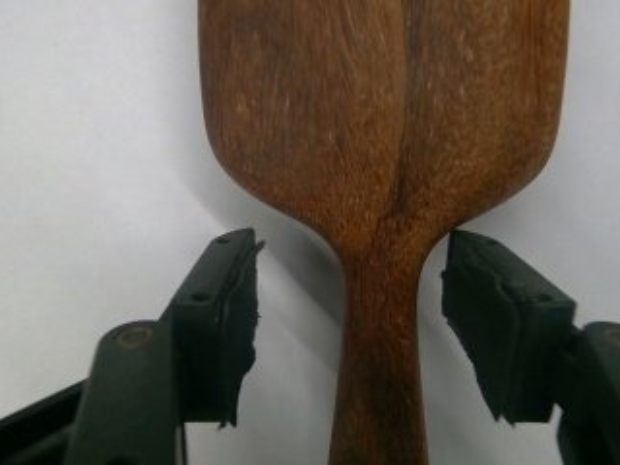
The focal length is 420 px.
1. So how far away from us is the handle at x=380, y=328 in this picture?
3.7 inches.
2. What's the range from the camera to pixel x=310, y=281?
4.8 inches.
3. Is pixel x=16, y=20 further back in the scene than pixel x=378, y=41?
Yes.
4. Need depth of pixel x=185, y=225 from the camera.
4.9 inches.
